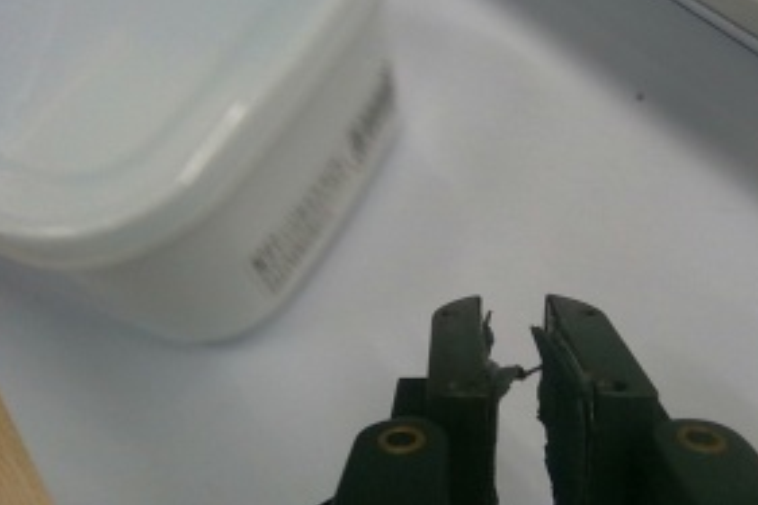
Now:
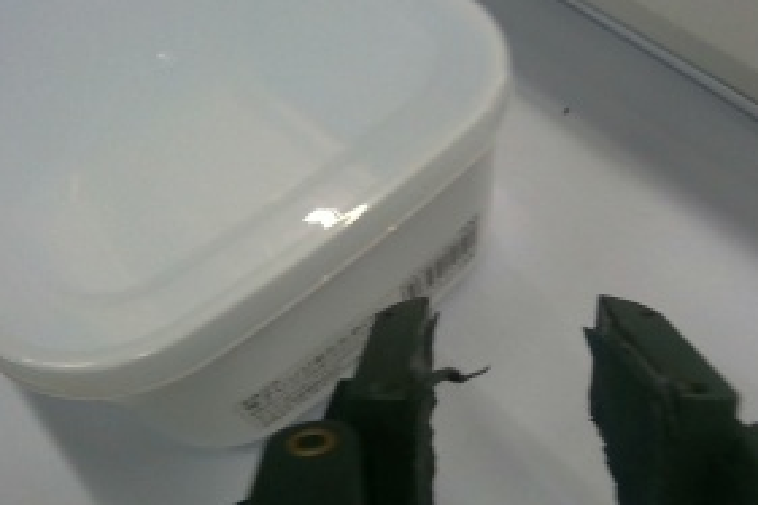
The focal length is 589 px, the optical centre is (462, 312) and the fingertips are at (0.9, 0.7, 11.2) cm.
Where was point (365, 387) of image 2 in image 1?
[444, 385]
